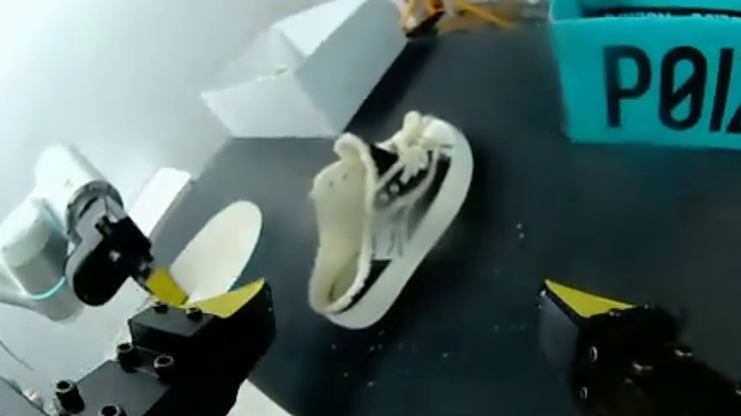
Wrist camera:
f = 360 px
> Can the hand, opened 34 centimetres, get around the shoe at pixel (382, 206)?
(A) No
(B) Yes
(B) Yes
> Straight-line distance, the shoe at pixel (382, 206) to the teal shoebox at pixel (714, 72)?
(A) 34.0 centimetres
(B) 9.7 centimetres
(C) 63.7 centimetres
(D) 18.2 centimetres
(A) 34.0 centimetres
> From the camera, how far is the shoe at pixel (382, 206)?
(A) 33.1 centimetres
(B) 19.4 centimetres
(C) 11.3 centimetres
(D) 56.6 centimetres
(A) 33.1 centimetres
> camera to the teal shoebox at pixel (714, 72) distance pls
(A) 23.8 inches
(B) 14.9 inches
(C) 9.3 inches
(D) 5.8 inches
(C) 9.3 inches
